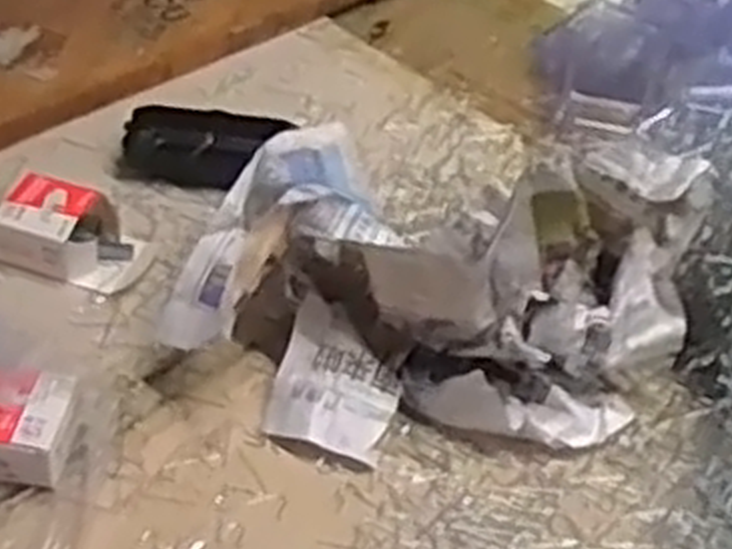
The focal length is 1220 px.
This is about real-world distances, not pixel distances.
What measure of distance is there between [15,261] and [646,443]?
0.361 m

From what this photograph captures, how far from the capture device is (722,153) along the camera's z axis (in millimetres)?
652

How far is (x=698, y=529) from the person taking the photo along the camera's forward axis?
23.65 inches

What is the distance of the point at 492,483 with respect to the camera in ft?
2.011

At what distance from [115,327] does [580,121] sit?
35.5 cm

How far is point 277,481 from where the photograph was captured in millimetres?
602

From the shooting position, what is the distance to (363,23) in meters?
0.926

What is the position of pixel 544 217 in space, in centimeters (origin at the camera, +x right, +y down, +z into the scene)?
(8.5, -2.7, 60.4)

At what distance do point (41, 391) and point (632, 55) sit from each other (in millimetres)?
484

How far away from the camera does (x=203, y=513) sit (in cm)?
58.6

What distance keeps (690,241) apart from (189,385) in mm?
277

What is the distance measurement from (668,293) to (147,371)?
27.6 cm

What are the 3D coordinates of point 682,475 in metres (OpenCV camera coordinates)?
(0.157, 0.101, 0.623)

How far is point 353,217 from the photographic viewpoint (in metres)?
0.631

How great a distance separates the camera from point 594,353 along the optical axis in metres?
0.632

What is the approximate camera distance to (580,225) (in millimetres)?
606

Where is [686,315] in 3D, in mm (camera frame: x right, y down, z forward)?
(166, 22, 659)

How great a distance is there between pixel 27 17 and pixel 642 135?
45.0cm
